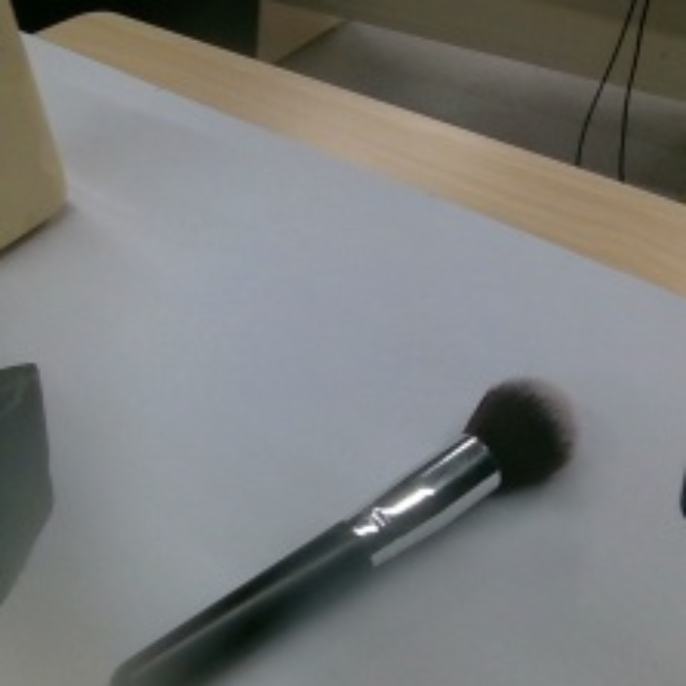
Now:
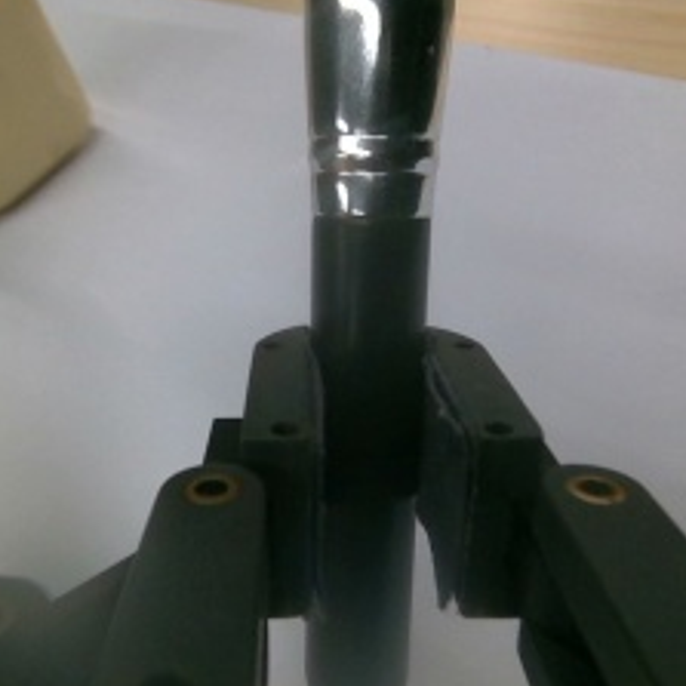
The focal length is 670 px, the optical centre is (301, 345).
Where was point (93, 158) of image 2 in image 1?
[62, 232]
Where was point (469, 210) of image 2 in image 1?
[400, 342]
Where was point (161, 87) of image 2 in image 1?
[135, 176]
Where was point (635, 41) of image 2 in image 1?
[551, 210]
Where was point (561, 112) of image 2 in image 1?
[485, 267]
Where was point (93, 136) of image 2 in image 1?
[65, 212]
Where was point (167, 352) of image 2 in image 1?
[115, 434]
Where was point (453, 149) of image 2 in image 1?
[392, 284]
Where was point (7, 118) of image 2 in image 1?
out of view
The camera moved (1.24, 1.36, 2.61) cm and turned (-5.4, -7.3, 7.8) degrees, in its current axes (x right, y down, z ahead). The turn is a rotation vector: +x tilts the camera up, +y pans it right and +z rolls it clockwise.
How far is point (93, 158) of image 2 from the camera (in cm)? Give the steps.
In image 1: (62, 232)
Lens distortion: small
With the camera's turn undone = (62, 232) rotated by (5.4, 7.3, -7.8) degrees = (134, 199)
Parallax in x = 134 - 93 = 41 px
Pixels from centre = 134 - 301 = -167 px
Depth = (focal length × move right - pixels from centre × move ahead) / parallax = (670 × 1.24 - (-167) × 2.61) / 41 = (830.8 - (-435.87)) / 41 = 1266.67 / 41 = 30.9 cm
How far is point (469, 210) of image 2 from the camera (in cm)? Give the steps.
In image 1: (400, 342)
Lens distortion: small
With the camera's turn undone = (400, 342) rotated by (5.4, 7.3, -7.8) degrees = (484, 258)
Parallax in y = 258 - 210 = 48 px
Pixels from centre = 258 - 345 = -87 px
Depth = (focal length × move down - pixels from centre × move ahead) / parallax = (670 × 1.36 - (-87) × 2.61) / 48 = (911.2 - (-227.07)) / 48 = 1138.27 / 48 = 23.7 cm
